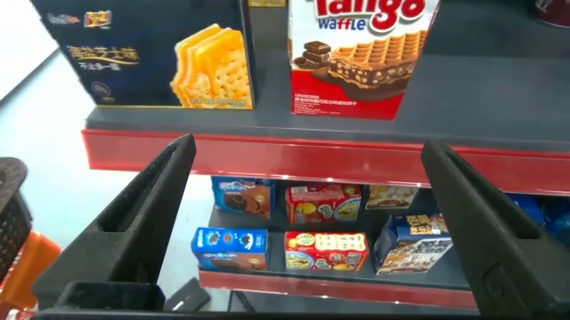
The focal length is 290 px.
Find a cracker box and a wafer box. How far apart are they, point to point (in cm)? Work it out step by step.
Cracker box: at (160, 53), depth: about 23.9 cm
Wafer box: at (362, 53), depth: about 22.0 cm
Offset across the image: about 16.1 cm
Depth offset = 23.9 - 22.0 = 1.9 cm
Total distance = sqrt(offset across the image^2 + depth offset^2) = sqrt(16.1^2 + 1.9^2) = 16.2 cm
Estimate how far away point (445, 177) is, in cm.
10.3
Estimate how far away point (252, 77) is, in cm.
25.9
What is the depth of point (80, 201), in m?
1.27
